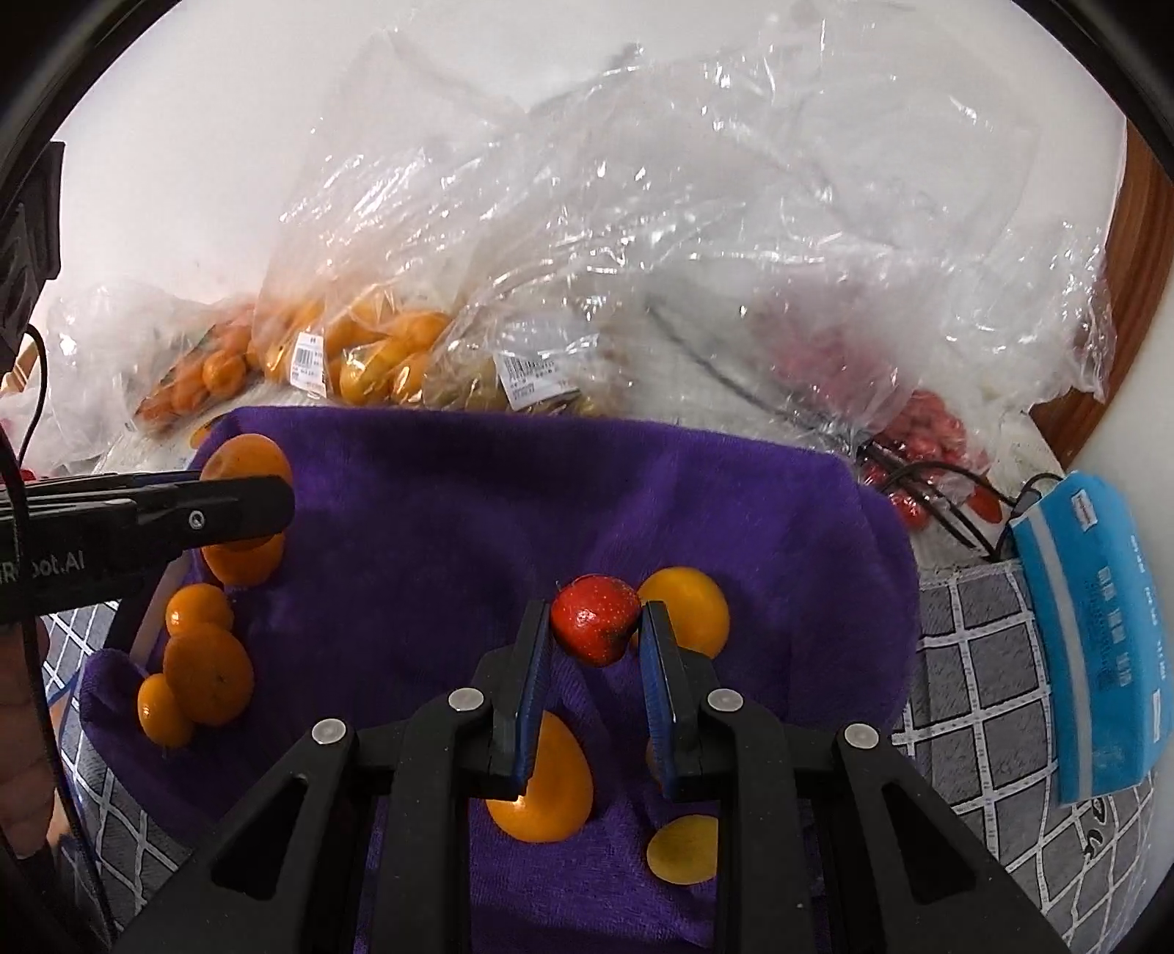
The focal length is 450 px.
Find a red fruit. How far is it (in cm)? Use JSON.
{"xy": [596, 610], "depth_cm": 10.7}
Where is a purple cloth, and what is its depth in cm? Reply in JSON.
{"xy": [430, 525], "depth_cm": 18.7}
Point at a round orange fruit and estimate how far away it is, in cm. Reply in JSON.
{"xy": [552, 809], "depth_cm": 10.3}
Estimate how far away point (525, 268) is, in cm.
19.0
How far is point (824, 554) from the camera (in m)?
0.16
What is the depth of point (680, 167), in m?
0.13
